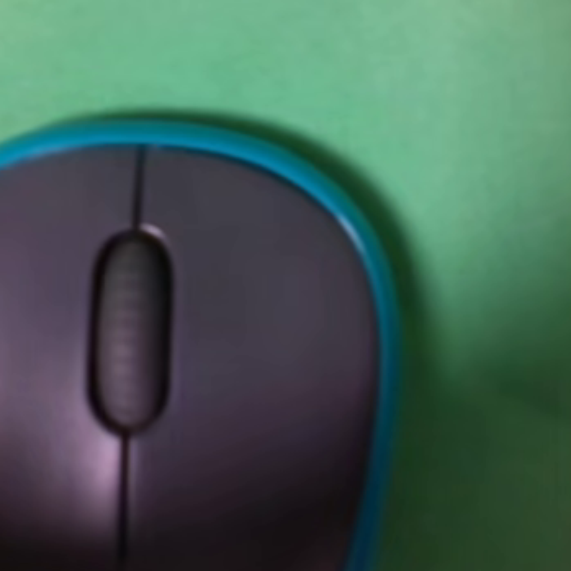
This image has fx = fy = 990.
How far is the mouse from where the fingertips are? Write numbers in words.
three centimetres

